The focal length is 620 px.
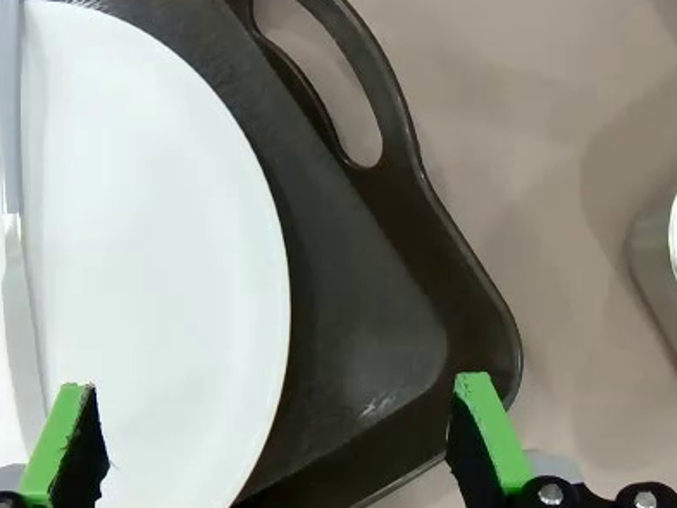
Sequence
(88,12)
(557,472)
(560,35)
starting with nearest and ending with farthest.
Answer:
(557,472) → (88,12) → (560,35)

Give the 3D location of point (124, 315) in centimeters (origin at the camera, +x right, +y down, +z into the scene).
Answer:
(-8.3, 2.5, 23.5)

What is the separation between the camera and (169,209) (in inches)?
9.05

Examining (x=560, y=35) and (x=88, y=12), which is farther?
(x=560, y=35)

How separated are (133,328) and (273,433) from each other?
0.07 m

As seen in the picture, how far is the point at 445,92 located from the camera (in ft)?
0.81

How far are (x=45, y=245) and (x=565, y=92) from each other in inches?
8.98

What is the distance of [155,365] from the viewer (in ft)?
0.76

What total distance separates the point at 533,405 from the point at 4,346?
220 millimetres

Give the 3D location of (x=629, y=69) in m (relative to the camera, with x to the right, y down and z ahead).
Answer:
(0.131, -0.079, 0.249)

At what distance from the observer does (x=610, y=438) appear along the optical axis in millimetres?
239

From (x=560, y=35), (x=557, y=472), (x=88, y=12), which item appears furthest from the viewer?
(x=560, y=35)

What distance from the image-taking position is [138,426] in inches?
8.98

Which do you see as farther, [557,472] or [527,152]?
[527,152]

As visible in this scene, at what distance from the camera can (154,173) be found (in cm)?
23.0

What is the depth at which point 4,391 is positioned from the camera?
233 mm

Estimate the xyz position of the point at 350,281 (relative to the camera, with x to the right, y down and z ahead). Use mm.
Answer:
(5, 11, 244)

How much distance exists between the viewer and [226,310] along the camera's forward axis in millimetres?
224

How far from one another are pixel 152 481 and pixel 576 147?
0.22 metres

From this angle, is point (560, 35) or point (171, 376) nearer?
point (171, 376)

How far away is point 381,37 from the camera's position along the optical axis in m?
0.25

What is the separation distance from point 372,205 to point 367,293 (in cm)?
3.4

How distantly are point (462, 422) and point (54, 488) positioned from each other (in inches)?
3.24
